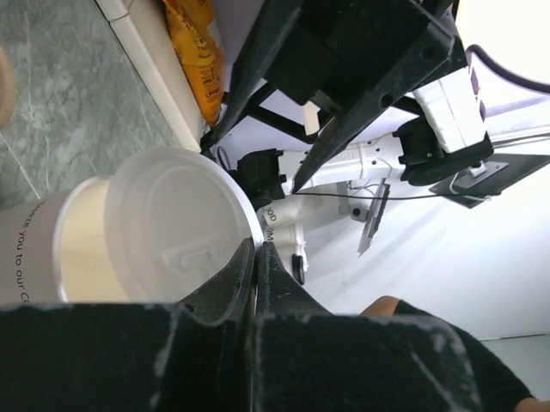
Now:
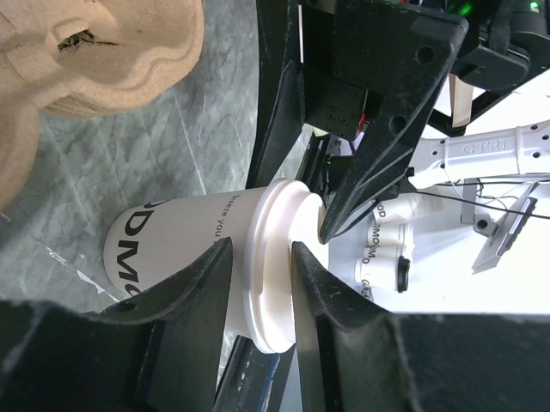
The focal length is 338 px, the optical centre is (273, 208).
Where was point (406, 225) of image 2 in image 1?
[295, 224]
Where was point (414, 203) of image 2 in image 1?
[299, 203]
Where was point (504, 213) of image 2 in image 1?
[371, 200]
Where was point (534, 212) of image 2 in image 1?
[389, 196]
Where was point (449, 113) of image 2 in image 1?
[301, 123]
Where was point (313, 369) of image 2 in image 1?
on the gripper
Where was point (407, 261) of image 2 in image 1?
[300, 257]
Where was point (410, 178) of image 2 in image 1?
[282, 185]
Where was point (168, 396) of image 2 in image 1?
on the gripper
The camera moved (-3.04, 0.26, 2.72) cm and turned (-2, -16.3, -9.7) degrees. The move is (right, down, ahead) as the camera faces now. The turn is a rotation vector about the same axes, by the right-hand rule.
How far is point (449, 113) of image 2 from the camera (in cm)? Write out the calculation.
Same point in image 1: (301, 123)
Lens distortion: small
Without the rotation = (301, 123) rotated by (2, 16.3, 9.7) degrees = (420, 119)
Shift in x = 420 - 449 = -29 px
Pixels from centre = 420 - 273 = 147 px
Depth = (focal length × move right - pixels from centre × move ahead) / shift = (338 × (-3.04) - 147 × 2.72) / (-29) = (-1027.52 - 399.84) / (-29) = -1427.36 / (-29) = 49.2 cm
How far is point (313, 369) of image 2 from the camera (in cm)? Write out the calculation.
Same point in image 1: it moves with the camera, so can't triangulate
Depth by eye ≈ 7.2 cm
